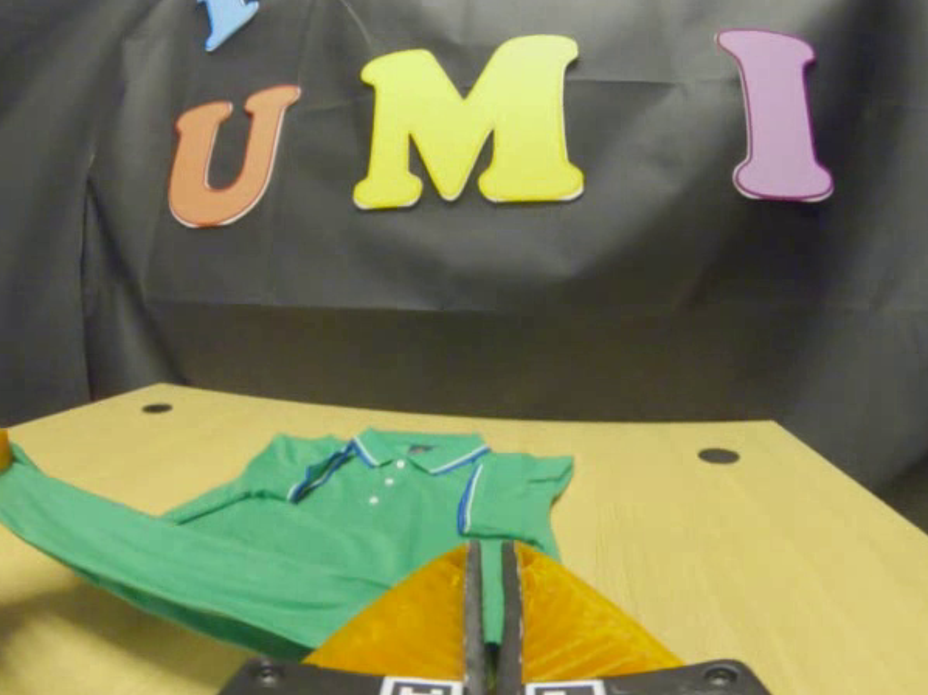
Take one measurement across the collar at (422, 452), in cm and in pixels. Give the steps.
Actual size ~ 15.5 cm
Endpoints: (354, 448), (481, 456)
Apparent size = sqrt((481 - 354)**2 + (456 - 448)**2) = 127 px
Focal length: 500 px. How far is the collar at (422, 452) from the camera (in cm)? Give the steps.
Depth = focal length * actual size / apparent size = 500 * 15.5 / 127 = 61.0 cm
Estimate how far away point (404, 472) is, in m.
0.524
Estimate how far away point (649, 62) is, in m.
0.613
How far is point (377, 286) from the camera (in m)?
0.712
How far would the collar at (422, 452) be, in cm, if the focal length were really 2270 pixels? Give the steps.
Depth = focal length * actual size / apparent size = 2270 * 15.5 / 127 = 277.0 cm
